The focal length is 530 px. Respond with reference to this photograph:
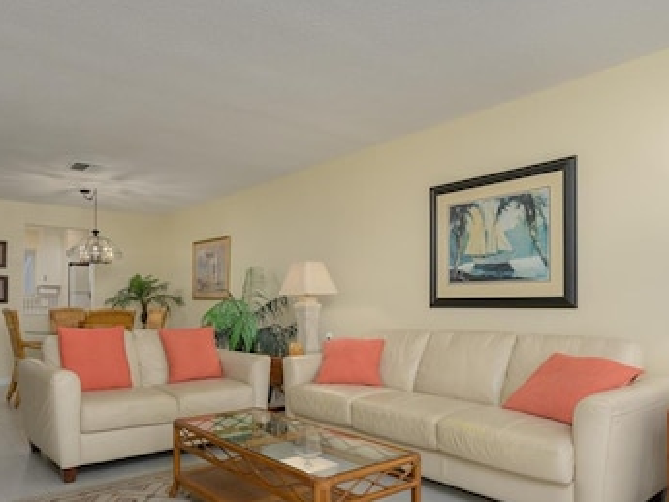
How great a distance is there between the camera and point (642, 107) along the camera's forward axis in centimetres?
316

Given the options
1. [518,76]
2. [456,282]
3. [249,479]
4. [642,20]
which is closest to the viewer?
[249,479]

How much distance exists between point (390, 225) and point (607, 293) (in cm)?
168

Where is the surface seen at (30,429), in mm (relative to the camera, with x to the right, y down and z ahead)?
(-1997, 1169, 3144)

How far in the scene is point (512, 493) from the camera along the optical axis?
2.52 metres

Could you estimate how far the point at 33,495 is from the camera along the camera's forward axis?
2.54 m

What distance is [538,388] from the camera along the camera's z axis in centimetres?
286

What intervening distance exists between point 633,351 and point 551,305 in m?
0.56

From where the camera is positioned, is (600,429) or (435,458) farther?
(435,458)

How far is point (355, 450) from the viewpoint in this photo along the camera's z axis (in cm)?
233

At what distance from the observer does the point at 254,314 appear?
5112 mm

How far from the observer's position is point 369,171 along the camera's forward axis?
4615 mm

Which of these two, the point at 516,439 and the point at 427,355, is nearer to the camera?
the point at 516,439

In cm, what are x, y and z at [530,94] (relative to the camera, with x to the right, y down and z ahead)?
(119, -96, 359)

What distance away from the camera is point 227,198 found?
6268 millimetres

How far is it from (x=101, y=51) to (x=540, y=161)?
2645mm

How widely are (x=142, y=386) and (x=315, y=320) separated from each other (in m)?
1.62

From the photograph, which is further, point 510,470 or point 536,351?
point 536,351

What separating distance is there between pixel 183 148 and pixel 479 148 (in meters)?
2.31

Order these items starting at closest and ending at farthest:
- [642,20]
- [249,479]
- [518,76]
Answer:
1. [249,479]
2. [642,20]
3. [518,76]

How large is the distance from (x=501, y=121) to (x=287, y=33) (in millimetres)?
1742

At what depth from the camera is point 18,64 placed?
2.76 metres

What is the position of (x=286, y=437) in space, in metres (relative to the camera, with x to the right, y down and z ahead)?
(-0.25, 0.93, 2.54)
